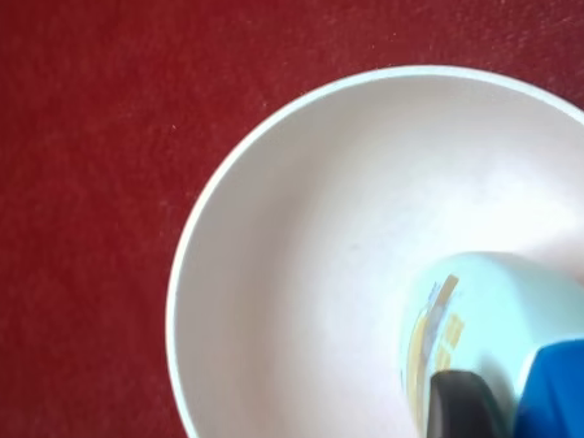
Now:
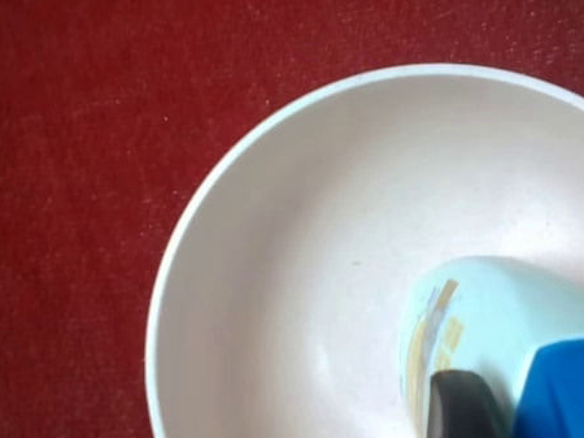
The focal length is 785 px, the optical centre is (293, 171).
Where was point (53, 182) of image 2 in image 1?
[78, 193]
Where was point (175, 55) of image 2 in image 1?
[177, 67]
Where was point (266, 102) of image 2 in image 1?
[264, 104]
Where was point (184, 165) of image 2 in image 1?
[194, 168]
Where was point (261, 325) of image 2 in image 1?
[271, 309]
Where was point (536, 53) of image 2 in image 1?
[509, 39]
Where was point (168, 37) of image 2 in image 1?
[169, 51]
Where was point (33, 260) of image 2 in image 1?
[66, 265]
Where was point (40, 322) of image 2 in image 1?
[77, 320]
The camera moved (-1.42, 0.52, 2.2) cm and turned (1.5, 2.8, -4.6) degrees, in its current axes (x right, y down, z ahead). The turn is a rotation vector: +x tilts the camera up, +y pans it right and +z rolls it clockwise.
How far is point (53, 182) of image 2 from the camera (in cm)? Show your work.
Match in image 1: (78, 193)
Lens distortion: small
Corrected for the turn = (78, 193) rotated by (-1.5, -2.8, 4.6) degrees = (34, 195)
Shift in x = 34 − 53 = -19 px
Pixels from centre = 34 − 293 = -259 px
Depth = (focal length × move right − pixels from centre × move ahead) / shift = (785 × (-1.42) − (-259) × 2.2) / (-19) = (-1114.7 − (-569.8)) / (-19) = -544.9 / (-19) = 28.7 cm
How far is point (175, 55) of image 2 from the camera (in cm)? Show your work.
Match in image 1: (177, 67)
Lens distortion: small
Corrected for the turn = (177, 67) rotated by (-1.5, -2.8, 4.6) degrees = (146, 77)
Shift in x = 146 − 175 = -29 px
Pixels from centre = 146 − 293 = -147 px
Depth = (focal length × move right − pixels from centre × move ahead) / shift = (785 × (-1.42) − (-147) × 2.2) / (-29) = (-1114.7 − (-323.4)) / (-29) = -791.3 / (-29) = 27.3 cm
